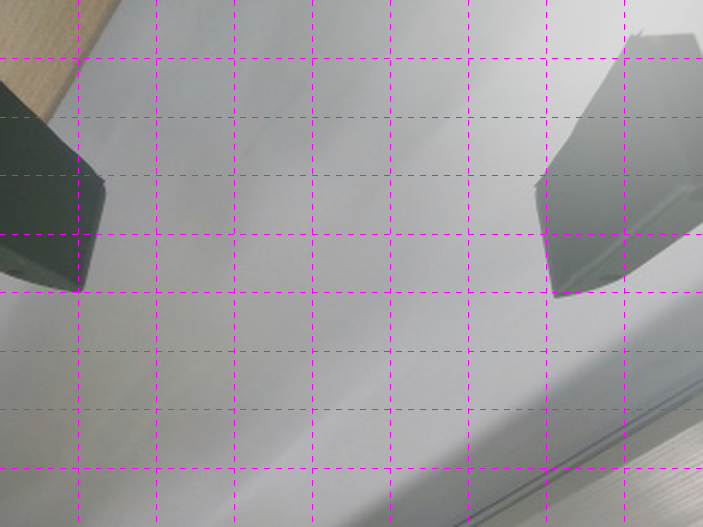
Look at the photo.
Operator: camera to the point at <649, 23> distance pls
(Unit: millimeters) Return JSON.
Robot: {"value_mm": 120}
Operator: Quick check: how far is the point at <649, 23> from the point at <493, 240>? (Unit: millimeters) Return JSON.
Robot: {"value_mm": 71}
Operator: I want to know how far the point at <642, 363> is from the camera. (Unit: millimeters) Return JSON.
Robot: {"value_mm": 186}
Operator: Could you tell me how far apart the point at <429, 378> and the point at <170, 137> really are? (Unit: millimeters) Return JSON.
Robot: {"value_mm": 126}
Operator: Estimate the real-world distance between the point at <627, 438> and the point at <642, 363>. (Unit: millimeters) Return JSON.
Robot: {"value_mm": 38}
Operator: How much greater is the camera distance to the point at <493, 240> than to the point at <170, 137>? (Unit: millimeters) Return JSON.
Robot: {"value_mm": 21}
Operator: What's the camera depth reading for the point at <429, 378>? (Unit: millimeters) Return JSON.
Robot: {"value_mm": 186}
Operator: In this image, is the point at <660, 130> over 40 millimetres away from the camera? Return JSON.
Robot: {"value": true}
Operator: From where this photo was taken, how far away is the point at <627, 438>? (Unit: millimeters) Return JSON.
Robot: {"value_mm": 200}
